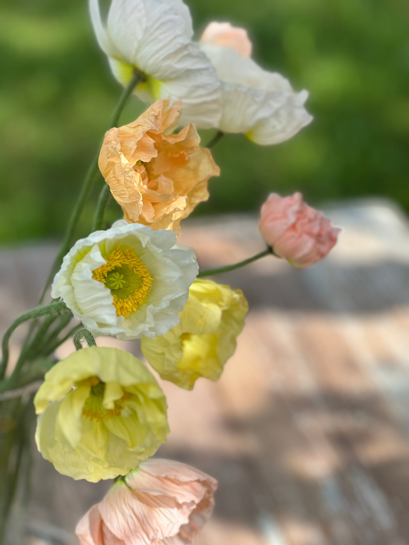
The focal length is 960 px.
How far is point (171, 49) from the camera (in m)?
0.47
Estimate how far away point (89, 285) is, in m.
0.40
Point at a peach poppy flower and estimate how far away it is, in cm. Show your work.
Pixel: (156, 167)
Edges: (144, 111), (176, 232)
Size in pixels = √((176 − 144)² + (232 − 111)²) = 125 px
Real size ≈ 5.7 cm
Depth = focal length × real size ÷ size in pixels = 960 × 5.7 ÷ 125 = 43.8 cm
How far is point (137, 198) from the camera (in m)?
0.42
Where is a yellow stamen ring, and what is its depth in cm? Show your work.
Pixel: (123, 282)
Edges: (115, 246), (134, 311)
Size in pixels = √((134 − 115)² + (311 − 246)²) = 68 px
Real size ≈ 3.0 cm
Depth = focal length × real size ÷ size in pixels = 960 × 3.0 ÷ 68 = 42.4 cm
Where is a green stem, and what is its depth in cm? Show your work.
Pixel: (88, 184)
Edges: (41, 302), (135, 71)
Size in pixels = √((135 − 41)² + (302 − 71)²) = 249 px
Real size ≈ 12.5 cm
Depth = focal length × real size ÷ size in pixels = 960 × 12.5 ÷ 249 = 48.2 cm
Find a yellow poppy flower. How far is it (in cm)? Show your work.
Pixel: (99, 414)
Edges: (51, 462), (146, 368)
Size in pixels = √((146 − 51)² + (462 − 368)²) = 134 px
Real size ≈ 5.7 cm
Depth = focal length × real size ÷ size in pixels = 960 × 5.7 ÷ 134 = 40.8 cm
